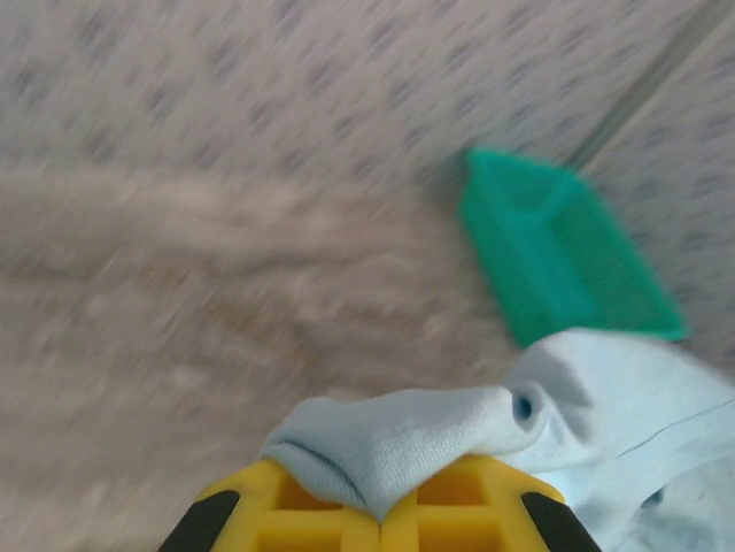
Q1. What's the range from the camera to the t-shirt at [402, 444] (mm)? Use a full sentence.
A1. Looking through the camera, the t-shirt at [402, 444] is about 67 mm away.

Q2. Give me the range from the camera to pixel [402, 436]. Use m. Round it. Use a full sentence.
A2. Pixel [402, 436] has a depth from the camera of 0.07 m.

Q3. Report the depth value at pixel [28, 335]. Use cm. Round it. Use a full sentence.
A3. Seen from the camera, pixel [28, 335] lies at a depth of 39 cm.

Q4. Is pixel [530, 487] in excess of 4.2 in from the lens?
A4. no

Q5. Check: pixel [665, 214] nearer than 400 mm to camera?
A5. no

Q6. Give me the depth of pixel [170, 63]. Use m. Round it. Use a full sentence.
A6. Measured from the camera, pixel [170, 63] is 0.47 m away.

